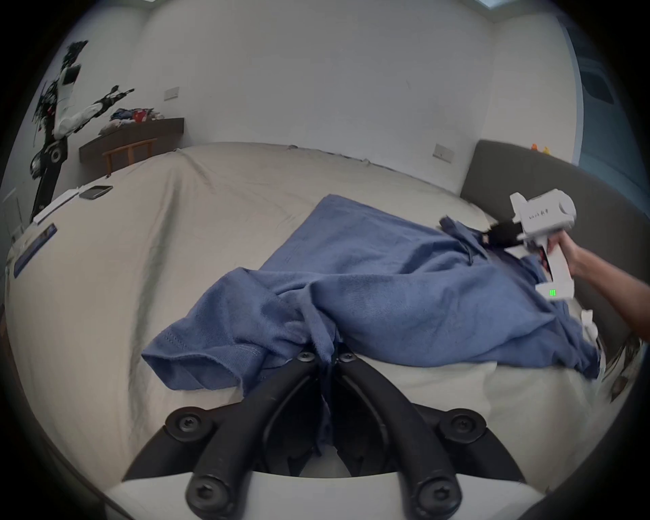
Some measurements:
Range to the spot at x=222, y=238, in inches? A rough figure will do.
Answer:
7 in
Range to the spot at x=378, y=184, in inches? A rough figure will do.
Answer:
23 in
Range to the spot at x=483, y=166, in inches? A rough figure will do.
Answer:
36 in
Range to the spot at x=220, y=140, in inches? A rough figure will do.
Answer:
44 in
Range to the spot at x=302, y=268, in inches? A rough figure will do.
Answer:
7 in
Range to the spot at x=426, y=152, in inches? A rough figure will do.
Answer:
44 in
